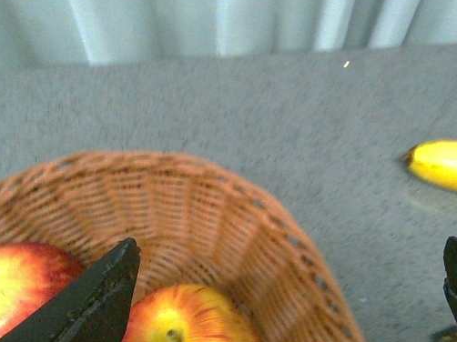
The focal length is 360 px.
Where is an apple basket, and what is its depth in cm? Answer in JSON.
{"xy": [208, 227], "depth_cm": 23.8}
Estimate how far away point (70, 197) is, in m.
0.227
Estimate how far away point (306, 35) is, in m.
0.445
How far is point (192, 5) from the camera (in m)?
0.388
